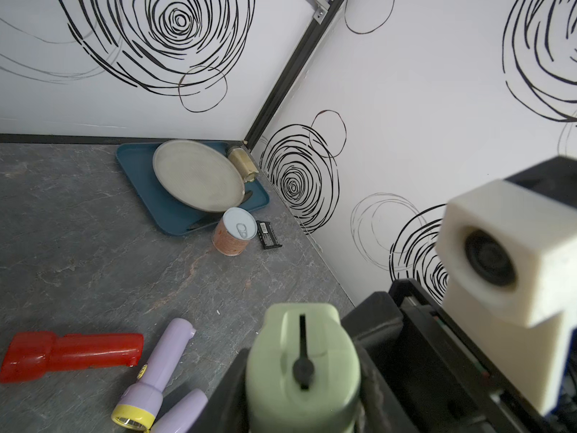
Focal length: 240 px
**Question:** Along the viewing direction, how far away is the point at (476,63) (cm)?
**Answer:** Around 44.8 centimeters.

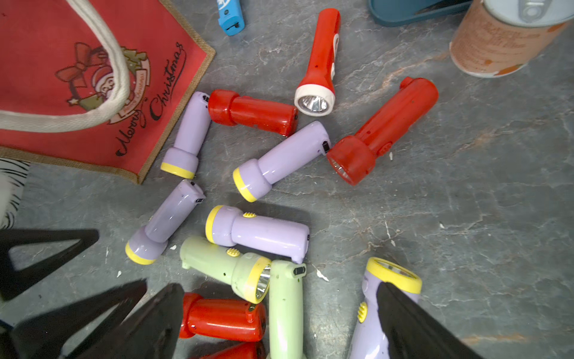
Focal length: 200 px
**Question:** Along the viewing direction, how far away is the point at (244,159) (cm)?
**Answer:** Around 29.2 centimeters.

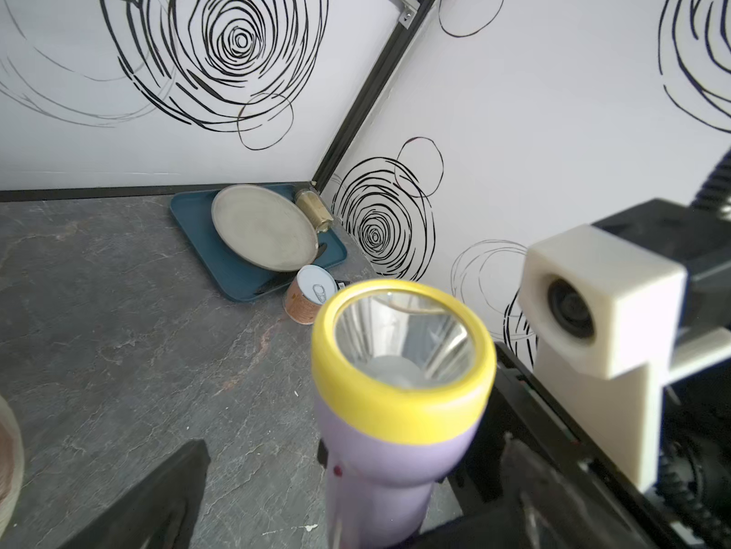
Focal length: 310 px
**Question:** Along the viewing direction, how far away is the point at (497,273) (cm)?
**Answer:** Around 63.3 centimeters.

